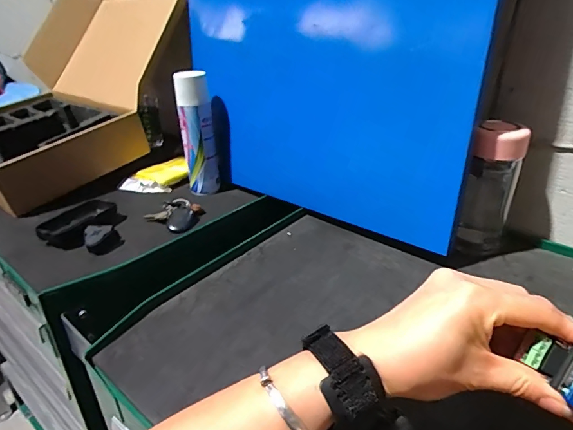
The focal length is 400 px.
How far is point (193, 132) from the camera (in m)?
0.617
